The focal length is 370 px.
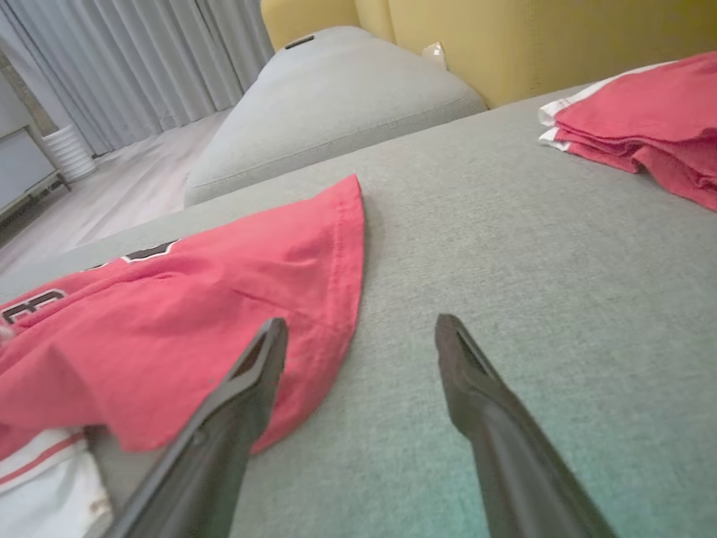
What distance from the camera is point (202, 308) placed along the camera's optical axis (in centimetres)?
15.7

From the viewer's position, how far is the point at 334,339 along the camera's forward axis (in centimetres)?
16.5

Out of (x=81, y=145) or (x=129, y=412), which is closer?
(x=129, y=412)

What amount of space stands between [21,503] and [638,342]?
281 mm

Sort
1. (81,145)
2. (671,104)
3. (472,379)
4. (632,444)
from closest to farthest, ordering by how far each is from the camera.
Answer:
(472,379) < (632,444) < (671,104) < (81,145)

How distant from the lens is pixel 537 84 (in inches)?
21.28

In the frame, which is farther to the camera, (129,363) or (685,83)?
(685,83)

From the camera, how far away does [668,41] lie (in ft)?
1.65

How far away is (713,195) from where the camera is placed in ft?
0.60

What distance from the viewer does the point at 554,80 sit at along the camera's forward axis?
1.735ft

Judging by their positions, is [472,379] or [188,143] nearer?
[472,379]

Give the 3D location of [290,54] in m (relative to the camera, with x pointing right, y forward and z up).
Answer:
(-0.299, 1.681, 0.944)

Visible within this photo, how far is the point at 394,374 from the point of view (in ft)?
0.51

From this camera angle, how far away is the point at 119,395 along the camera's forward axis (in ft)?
0.43

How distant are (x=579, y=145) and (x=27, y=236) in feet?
9.08

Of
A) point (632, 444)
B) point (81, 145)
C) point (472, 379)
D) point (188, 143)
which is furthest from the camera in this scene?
point (81, 145)

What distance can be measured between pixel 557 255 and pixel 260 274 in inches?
5.73

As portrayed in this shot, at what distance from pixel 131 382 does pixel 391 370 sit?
10.3 centimetres

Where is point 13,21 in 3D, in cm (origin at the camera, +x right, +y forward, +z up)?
(-288.7, 303.6, 208.4)

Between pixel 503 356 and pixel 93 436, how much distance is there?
0.20 m

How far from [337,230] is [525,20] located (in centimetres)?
48.2

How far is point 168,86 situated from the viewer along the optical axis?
3440 mm

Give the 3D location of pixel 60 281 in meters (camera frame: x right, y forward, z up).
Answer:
(-0.218, 0.263, -0.009)
